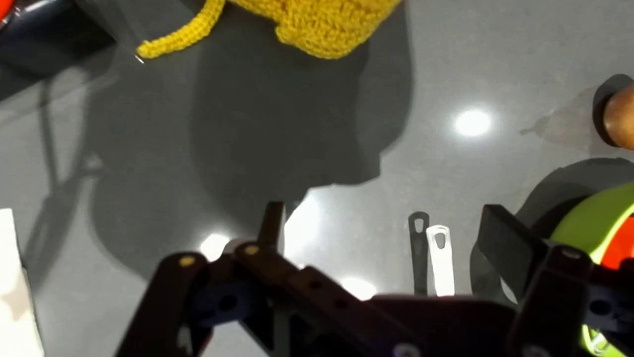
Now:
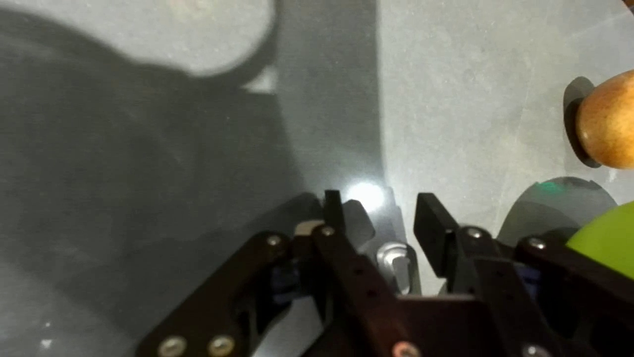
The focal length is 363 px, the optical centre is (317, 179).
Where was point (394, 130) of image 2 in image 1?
[445, 153]
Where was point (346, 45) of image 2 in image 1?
[412, 108]
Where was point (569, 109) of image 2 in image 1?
[599, 104]
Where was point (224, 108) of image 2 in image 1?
[349, 161]
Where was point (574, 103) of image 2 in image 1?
[604, 98]
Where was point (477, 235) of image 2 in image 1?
on the gripper
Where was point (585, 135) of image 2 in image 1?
[607, 128]
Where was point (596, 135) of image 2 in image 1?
[613, 129]
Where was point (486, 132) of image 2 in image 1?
[516, 140]
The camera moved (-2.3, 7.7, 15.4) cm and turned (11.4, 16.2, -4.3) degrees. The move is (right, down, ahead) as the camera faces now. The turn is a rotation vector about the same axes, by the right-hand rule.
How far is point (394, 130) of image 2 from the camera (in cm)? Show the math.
Match in image 1: (445, 153)
Lens distortion: small
With the camera's turn undone = (445, 153) rotated by (-11.4, -16.2, 4.3) degrees = (337, 231)
Shift in y = 231 - 130 = 101 px
Pixels from centre = 231 - 179 = 52 px
Depth = (focal length * move down - pixels from centre * move ahead) / shift = (363 * 7.7 - 52 * 15.4) / 101 = (2795.1 - 800.8) / 101 = 1994.3 / 101 = 19.7 cm
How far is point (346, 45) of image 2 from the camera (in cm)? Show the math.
Match in image 1: (412, 108)
Lens distortion: small
With the camera's turn undone = (412, 108) rotated by (-11.4, -16.2, 4.3) degrees = (308, 186)
Shift in y = 186 - 45 = 141 px
Pixels from centre = 186 - 179 = 7 px
Depth = (focal length * move down - pixels from centre * move ahead) / shift = (363 * 7.7 - 7 * 15.4) / 141 = (2795.1 - 107.8) / 141 = 2687.3 / 141 = 19.1 cm
